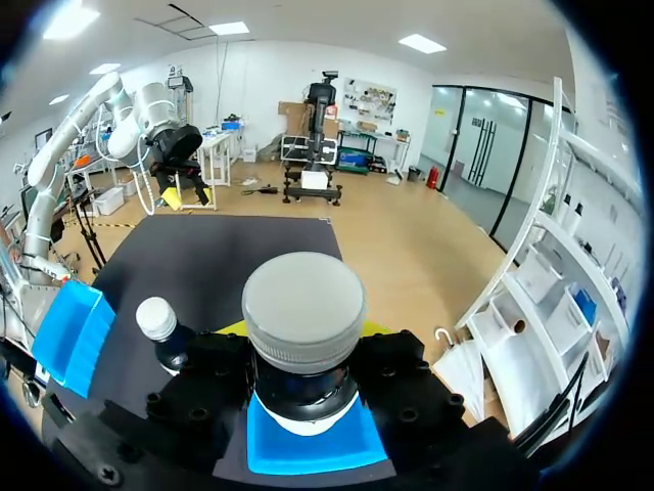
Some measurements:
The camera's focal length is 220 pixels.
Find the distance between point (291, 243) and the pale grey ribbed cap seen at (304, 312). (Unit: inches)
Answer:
21.1 in.
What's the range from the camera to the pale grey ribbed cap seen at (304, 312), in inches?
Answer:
2.6 in.
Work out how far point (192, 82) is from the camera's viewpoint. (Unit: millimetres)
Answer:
2843 mm.
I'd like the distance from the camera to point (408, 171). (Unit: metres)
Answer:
4.233 m.
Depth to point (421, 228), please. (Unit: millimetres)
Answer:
2348 mm.
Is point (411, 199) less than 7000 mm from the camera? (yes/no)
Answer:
Yes.
